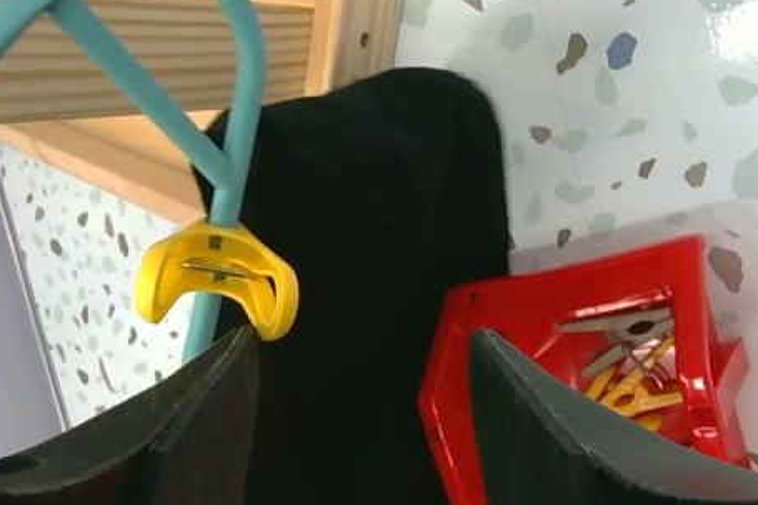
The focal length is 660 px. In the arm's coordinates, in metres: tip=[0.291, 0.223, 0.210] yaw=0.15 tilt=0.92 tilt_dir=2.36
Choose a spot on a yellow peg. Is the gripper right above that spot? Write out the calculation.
Yellow peg: at (217, 284)
Where the gripper would land: (630, 242)
Gap right in the image ≈ -0.037 m
Gap up in the image ≈ 0.011 m (as if seen from straight overhead; perspective puts the point's pixel below the landing spot)
Image right, in the arm's axes = (cos(yaw), sin(yaw)) = (cos(0.15), sin(0.15)) = (0.989, 0.149)
Image up, in the arm's axes = (-sin(yaw), cos(yaw)) = (-0.149, 0.989)
Move = gap right × image right + gap up × image up = -0.037 × (0.989, 0.149) + 0.011 × (-0.149, 0.989) = (-0.038, 0.005) m
New position = tip + move = (0.291, 0.223) + (-0.038, 0.005) = (0.253, 0.228) m
Distance to move = √((-0.038)² + 0.005²) = 0.038 m
Lined up (within 0.02 m)? 0.038 ≥ 0.02, so no
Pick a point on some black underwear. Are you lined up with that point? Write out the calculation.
Black underwear: at (364, 257)
Where the gripper would land: (630, 242)
Gap right in the image ≈ -0.075 m
Gap up in the image ≈ -0.001 m
Image right, in the arm's axes = (cos(yaw), sin(yaw)) = (cos(0.15), sin(0.15)) = (0.989, 0.149)
Image up, in the arm's axes = (-sin(yaw), cos(yaw)) = (-0.149, 0.989)
Move = gap right × image right + gap up × image up = -0.075 × (0.989, 0.149) + (-0.001) × (-0.149, 0.989) = (-0.074, -0.012) m
New position = tip + move = (0.291, 0.223) + (-0.074, -0.012) = (0.217, 0.211) m
Distance to move = √((-0.074)² + (-0.012)²) = 0.075 m
Lined up (within 0.02 m)? 0.075 ≥ 0.02, so no
